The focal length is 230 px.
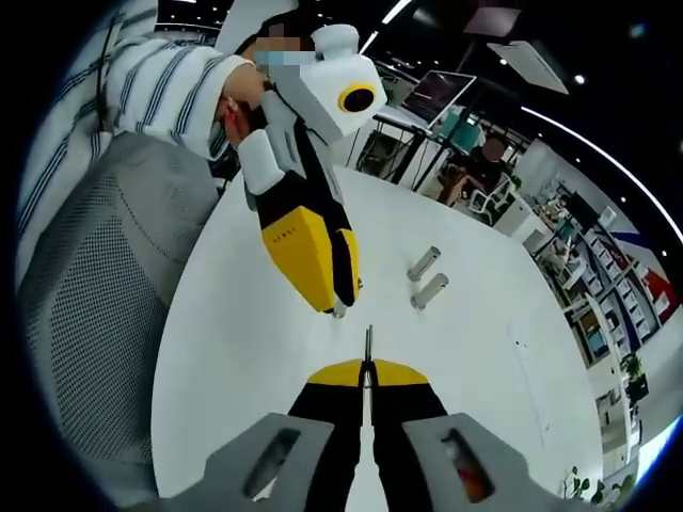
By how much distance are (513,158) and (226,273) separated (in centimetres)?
609.1

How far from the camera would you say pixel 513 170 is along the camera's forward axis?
4.165 m

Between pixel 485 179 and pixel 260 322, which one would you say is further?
pixel 485 179

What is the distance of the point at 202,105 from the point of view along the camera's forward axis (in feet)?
0.357

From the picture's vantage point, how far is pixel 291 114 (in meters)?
0.120

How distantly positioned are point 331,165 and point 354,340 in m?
0.184

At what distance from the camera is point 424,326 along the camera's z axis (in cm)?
29.9

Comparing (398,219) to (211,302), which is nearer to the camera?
(211,302)

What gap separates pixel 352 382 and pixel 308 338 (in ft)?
0.508

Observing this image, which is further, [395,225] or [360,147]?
[360,147]

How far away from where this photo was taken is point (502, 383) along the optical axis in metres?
0.276

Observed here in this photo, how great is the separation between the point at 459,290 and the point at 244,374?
375mm

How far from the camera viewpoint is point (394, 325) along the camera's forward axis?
0.922 ft

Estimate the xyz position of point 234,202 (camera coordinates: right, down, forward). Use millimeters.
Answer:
(-192, -93, 315)

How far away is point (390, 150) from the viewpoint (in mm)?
2042

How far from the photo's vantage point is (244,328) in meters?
0.203

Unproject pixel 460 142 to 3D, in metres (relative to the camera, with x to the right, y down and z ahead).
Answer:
(0.836, -0.942, 1.479)
